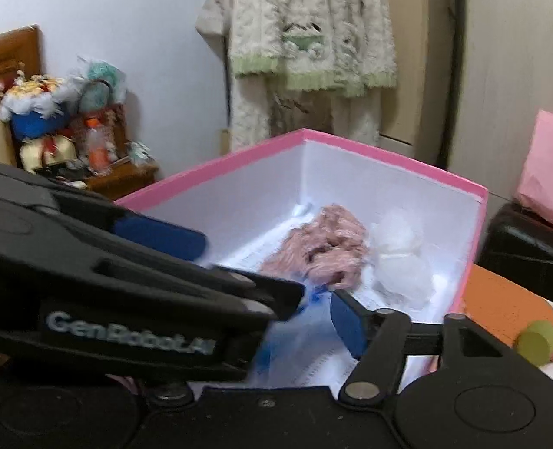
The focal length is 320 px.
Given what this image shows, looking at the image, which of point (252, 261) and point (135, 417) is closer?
point (135, 417)

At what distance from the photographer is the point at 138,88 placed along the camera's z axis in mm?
1137

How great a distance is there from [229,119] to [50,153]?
851 millimetres

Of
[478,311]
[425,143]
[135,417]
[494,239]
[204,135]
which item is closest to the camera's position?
[135,417]

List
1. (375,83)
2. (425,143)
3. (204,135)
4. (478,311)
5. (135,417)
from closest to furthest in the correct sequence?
(135,417), (478,311), (375,83), (425,143), (204,135)

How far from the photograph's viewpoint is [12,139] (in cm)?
77.9

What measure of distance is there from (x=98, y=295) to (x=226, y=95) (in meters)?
1.497

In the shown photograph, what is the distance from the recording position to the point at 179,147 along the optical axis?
53.98 inches

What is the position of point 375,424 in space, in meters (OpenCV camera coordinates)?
(0.018, 0.036, 0.048)

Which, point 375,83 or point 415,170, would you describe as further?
point 375,83

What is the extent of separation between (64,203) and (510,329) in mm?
358

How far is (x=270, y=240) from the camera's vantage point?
0.352 m

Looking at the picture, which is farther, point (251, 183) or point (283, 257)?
point (251, 183)

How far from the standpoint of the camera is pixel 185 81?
125.2cm

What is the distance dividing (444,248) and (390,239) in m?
0.063

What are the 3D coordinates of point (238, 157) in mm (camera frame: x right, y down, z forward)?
(-33, -59, 279)

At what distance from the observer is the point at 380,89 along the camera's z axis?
1.055 meters

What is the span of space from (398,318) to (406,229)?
205 millimetres

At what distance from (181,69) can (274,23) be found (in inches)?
26.72

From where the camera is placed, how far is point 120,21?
952mm

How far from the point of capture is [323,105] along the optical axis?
123.2cm

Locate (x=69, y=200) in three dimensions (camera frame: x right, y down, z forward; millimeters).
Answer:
(-92, -11, 122)

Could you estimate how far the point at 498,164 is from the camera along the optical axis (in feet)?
2.577
